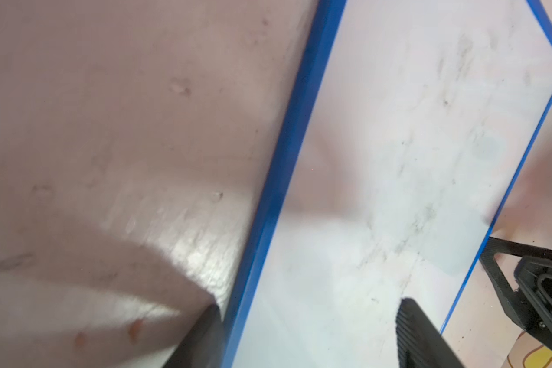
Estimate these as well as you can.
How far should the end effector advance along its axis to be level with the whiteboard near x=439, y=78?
2.3 inches
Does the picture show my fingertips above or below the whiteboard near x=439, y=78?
below
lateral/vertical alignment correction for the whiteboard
2.2 inches to the right and 2.4 inches up
